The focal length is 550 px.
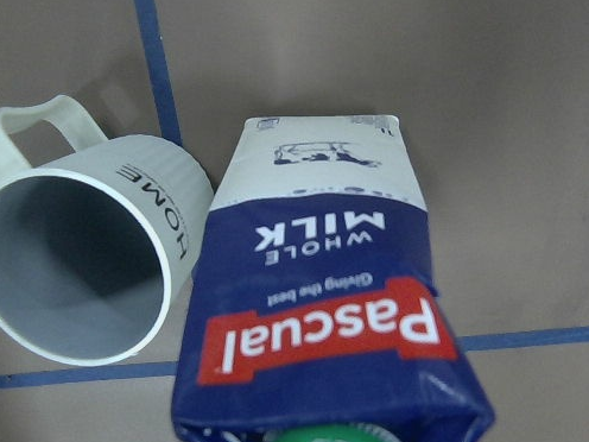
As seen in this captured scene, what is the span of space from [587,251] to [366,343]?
0.218m

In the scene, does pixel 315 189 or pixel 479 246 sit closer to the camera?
pixel 315 189

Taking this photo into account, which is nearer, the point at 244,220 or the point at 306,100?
the point at 244,220

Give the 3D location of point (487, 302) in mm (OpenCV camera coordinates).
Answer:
(106, 45, 306)

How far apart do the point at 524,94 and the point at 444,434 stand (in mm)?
201

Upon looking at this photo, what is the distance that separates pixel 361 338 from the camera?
12.5 cm

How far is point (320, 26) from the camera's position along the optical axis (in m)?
0.266

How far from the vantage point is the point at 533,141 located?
276mm

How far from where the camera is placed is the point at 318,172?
0.636 ft

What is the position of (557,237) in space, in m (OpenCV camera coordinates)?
(0.137, 0.008, 0.291)

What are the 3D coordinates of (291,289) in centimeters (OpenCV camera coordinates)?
(-0.1, 1.8, 14.2)

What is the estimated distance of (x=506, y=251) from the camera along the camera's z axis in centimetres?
29.6

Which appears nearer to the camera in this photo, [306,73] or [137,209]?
[137,209]

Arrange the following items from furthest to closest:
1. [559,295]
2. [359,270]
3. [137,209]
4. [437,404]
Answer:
[559,295] > [137,209] > [359,270] > [437,404]

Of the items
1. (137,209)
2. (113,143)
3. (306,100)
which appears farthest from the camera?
(306,100)

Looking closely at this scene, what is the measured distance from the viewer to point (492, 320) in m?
0.309

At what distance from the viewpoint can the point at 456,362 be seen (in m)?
0.117

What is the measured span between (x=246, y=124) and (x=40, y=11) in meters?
0.117

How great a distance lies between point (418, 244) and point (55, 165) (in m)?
0.136

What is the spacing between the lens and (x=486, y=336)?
0.312m

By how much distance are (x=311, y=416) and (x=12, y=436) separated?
332 millimetres

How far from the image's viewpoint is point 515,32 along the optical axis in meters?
0.261

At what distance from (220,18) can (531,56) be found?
0.485 feet
